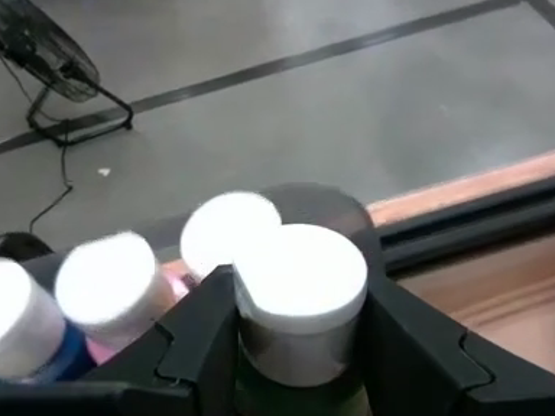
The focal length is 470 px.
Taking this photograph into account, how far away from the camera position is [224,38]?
1.877 metres

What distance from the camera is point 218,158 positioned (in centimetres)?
147.3

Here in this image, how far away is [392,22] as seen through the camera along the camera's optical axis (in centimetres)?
178.5

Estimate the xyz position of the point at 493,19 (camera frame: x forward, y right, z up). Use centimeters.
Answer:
(170.5, 76.3, 66.8)

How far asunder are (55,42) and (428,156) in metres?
1.113

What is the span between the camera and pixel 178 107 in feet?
5.407

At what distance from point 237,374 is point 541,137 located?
4.846ft

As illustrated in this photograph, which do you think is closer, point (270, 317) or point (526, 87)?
point (270, 317)

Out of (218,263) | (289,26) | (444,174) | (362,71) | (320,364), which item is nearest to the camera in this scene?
(320,364)

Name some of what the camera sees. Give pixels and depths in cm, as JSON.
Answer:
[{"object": "dark green paint bottle", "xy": [291, 399], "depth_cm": 9.1}]

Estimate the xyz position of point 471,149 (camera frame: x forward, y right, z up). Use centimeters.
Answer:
(135.9, 54.8, 16.5)

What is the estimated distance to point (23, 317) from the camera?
0.372ft

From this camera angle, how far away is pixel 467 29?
1.692 meters

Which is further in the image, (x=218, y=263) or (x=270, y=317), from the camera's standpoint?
(x=218, y=263)

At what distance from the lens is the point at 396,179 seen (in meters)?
1.327

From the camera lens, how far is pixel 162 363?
0.205 ft

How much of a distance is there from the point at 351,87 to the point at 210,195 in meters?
0.613

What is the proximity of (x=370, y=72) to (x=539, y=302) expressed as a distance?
151.8cm
